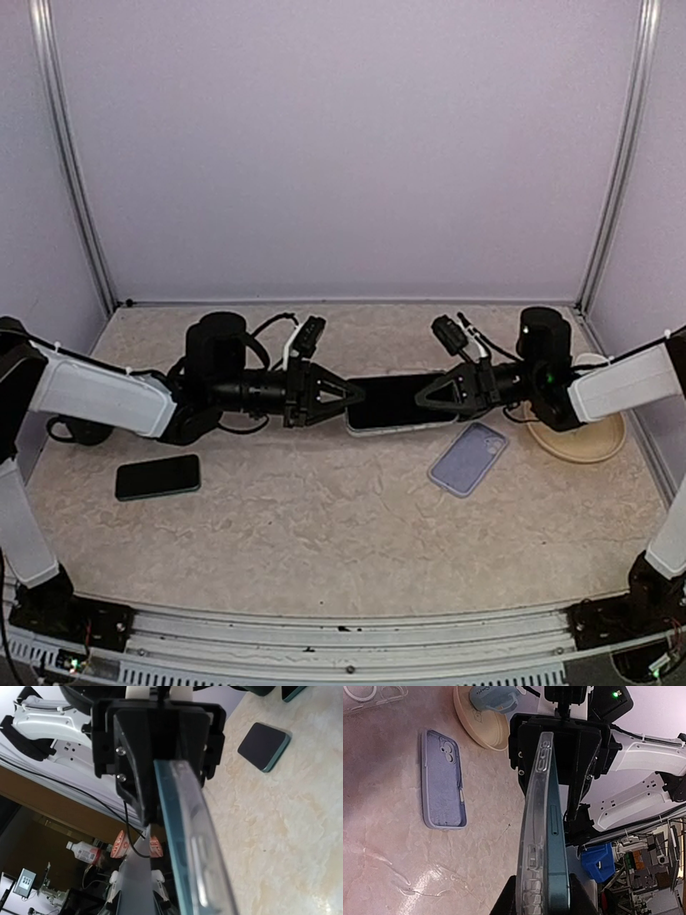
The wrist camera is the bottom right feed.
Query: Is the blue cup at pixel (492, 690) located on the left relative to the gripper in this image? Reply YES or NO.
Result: YES.
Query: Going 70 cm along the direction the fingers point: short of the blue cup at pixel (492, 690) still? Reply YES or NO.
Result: NO.
